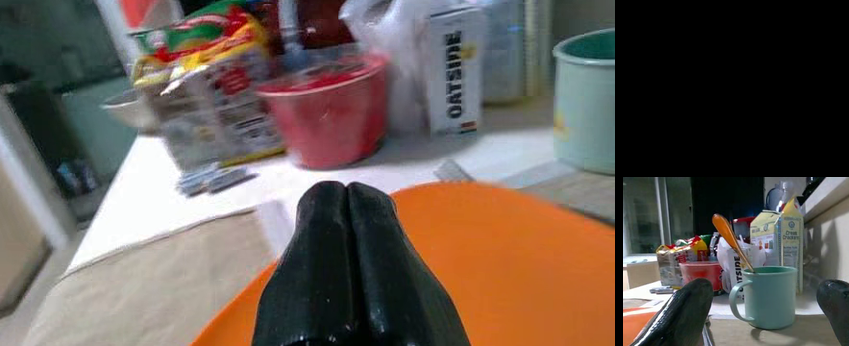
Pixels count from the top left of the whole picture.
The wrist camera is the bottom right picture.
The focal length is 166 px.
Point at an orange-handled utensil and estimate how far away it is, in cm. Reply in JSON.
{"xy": [730, 234], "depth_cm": 17.9}
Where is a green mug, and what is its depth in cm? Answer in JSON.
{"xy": [768, 297], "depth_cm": 21.7}
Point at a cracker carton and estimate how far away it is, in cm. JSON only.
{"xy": [779, 239], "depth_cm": 36.5}
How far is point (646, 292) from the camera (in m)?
0.464
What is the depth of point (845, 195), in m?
0.282
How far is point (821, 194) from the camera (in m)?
0.319
